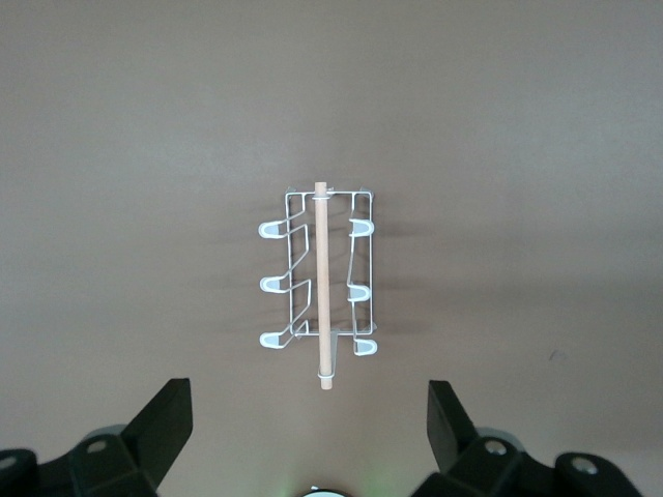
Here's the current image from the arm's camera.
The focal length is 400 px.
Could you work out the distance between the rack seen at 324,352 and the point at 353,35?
approx 45.7 cm
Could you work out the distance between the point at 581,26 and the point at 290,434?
approx 78.6 cm
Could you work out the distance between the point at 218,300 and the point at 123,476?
approx 59.1 cm
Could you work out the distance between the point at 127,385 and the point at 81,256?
approx 23.6 cm
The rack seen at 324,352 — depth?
It's 48.3 cm away.
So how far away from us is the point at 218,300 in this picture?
66.4 cm from the camera.
